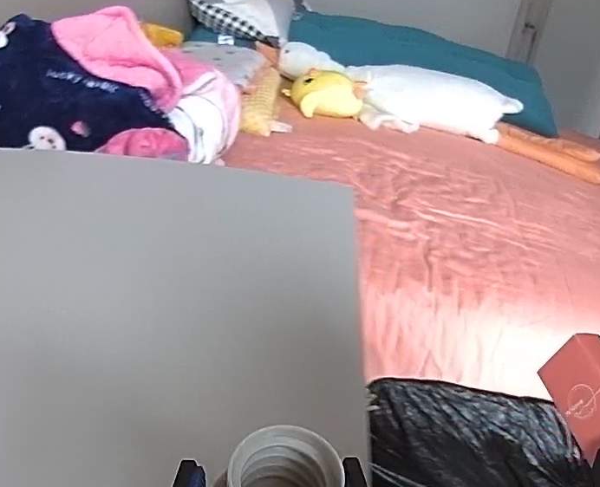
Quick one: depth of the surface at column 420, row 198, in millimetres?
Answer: 1154 millimetres
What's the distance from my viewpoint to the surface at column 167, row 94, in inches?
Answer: 24.2 inches
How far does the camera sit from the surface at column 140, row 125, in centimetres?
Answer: 56.6 centimetres
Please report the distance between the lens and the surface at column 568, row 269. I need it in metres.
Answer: 1.032 metres
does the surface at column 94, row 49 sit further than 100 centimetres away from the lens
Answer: No
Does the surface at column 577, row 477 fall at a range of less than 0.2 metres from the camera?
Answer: No
